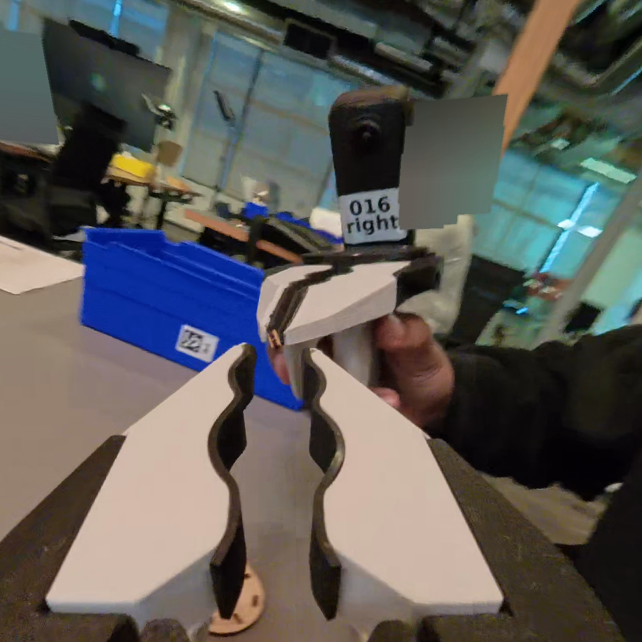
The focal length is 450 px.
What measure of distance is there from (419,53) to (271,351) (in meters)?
5.464

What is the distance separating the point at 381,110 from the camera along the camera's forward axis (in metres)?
0.256

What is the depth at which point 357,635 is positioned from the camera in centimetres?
22.5

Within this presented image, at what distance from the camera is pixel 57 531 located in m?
0.066

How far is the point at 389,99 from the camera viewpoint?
25.4 centimetres

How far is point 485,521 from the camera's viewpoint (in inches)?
2.92

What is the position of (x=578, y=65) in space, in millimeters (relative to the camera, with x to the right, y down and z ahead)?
(1764, -1718, 3658)

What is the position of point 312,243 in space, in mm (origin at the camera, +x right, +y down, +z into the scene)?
(-49, -272, 1774)

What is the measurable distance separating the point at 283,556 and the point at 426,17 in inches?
209.69

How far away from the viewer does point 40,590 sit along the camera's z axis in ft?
0.183

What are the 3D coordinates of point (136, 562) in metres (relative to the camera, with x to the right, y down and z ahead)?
(-0.029, 0.038, 0.061)

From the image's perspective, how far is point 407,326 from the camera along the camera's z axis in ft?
0.744

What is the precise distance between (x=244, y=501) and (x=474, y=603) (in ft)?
0.869

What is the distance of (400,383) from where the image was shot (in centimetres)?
28.0

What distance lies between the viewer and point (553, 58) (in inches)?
144.81
